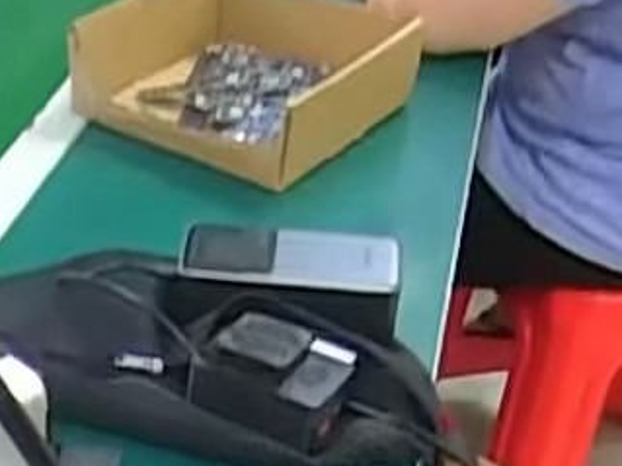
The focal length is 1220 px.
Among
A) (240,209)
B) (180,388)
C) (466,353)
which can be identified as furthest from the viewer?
(466,353)

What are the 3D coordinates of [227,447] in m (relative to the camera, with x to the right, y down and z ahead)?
(-0.044, 0.114, 0.641)

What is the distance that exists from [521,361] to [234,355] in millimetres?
762

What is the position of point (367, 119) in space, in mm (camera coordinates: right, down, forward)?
(43, -89, 996)

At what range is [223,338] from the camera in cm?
65.5

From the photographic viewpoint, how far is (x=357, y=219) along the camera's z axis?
96.5 cm

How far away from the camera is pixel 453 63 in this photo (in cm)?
110.7

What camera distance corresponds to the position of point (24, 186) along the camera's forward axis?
967mm

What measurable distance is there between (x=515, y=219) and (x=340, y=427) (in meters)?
0.702

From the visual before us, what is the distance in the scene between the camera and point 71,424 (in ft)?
2.109

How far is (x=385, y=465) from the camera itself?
649 mm

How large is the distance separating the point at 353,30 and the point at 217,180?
257mm

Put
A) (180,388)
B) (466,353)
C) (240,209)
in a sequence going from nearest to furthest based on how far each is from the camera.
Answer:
(180,388)
(240,209)
(466,353)

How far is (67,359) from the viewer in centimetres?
68.7

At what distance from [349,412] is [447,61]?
512mm

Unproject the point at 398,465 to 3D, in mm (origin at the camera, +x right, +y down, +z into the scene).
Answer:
(46, 123, 651)

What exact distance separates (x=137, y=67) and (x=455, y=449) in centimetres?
51.6

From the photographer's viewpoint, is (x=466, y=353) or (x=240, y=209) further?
(x=466, y=353)

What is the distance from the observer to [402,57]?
0.968 metres

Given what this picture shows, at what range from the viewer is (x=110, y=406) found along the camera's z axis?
0.660 meters

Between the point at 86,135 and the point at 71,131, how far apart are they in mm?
18

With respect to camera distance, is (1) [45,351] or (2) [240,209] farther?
(2) [240,209]
